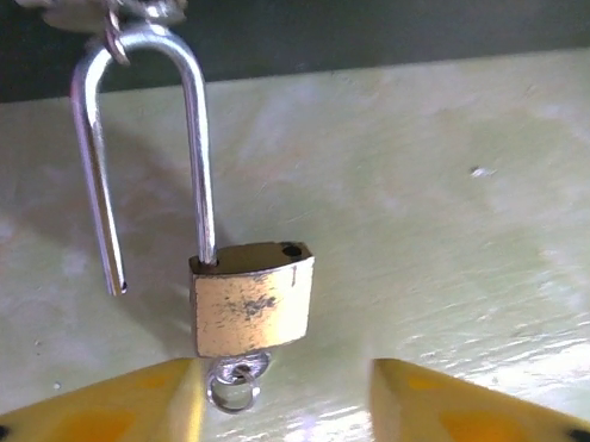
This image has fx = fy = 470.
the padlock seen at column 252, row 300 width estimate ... 3.0 cm
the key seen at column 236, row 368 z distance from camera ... 13.3 cm
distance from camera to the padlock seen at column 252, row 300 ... 11.2 cm
